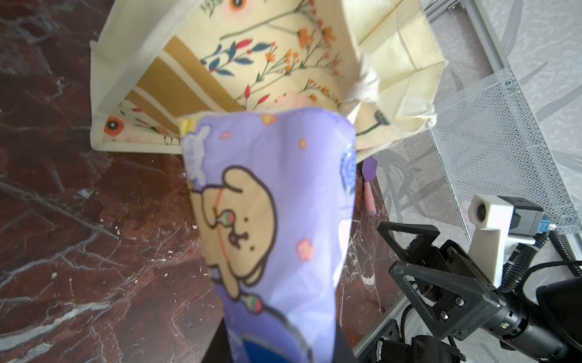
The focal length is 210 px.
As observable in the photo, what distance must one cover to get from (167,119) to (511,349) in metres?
0.463

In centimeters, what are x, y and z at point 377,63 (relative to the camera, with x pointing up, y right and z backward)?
(15.9, 12.4, -31.5)

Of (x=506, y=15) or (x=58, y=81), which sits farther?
(x=506, y=15)

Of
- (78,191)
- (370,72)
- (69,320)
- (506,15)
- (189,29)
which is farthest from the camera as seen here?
(506,15)

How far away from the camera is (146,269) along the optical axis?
24.9 cm

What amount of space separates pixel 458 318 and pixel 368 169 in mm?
511

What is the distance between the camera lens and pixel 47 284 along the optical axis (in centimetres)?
19.5

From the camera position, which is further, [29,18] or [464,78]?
[464,78]

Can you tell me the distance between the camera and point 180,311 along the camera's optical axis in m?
0.260

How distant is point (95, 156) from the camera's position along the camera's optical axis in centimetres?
24.6

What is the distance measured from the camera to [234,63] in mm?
173

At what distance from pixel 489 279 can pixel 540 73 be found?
0.581 m

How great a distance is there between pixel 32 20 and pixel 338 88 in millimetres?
357

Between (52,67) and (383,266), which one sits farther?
(383,266)

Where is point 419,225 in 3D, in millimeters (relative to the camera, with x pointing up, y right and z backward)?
(-59, 181, -309)

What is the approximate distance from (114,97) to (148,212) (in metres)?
0.128

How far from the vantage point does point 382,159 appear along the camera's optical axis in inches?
31.13

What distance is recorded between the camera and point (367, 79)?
0.130 meters

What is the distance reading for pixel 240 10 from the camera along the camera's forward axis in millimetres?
146

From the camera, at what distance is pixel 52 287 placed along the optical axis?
0.644 ft

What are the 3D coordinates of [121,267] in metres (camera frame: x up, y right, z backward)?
(-0.091, -0.189, -0.234)

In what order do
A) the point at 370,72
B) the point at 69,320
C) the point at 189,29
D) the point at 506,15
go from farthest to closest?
1. the point at 506,15
2. the point at 69,320
3. the point at 189,29
4. the point at 370,72

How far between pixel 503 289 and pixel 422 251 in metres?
0.088
